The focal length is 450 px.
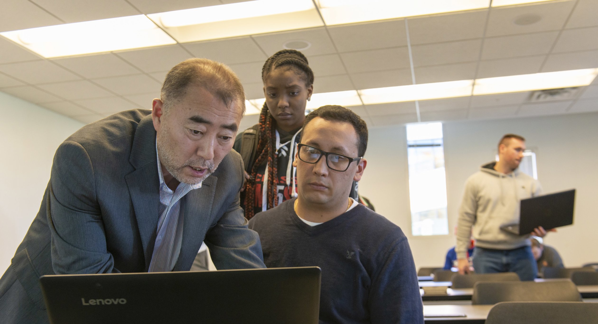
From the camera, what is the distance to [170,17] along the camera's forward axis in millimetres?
4367

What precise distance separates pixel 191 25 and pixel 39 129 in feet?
11.6

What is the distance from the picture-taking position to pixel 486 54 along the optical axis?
16.6 ft

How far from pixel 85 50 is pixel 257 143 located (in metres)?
3.61

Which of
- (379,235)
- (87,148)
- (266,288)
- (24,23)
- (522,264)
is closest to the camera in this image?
(266,288)

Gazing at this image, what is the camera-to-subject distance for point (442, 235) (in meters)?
8.10

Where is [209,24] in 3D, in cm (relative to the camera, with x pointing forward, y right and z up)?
(449, -89, 137)

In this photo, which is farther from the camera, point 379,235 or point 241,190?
point 241,190

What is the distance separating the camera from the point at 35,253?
1.13m

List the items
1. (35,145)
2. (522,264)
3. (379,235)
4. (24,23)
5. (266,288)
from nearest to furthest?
(266,288)
(379,235)
(522,264)
(24,23)
(35,145)

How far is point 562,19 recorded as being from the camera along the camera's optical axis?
4246 mm

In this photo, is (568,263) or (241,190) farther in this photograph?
(568,263)

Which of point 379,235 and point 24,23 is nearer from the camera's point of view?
point 379,235

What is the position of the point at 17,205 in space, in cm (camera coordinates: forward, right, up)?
(617, -385, -60)

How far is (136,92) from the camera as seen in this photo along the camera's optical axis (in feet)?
19.7

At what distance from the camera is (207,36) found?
179 inches

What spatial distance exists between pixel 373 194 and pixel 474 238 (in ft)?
15.4

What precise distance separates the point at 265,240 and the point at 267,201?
0.48 metres

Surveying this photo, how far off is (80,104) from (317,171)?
238 inches

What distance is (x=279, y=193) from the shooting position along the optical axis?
1935 mm

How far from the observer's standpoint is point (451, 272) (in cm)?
441

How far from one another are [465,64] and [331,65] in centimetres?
161

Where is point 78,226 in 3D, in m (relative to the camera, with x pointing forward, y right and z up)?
(1.02, -0.50, -0.15)
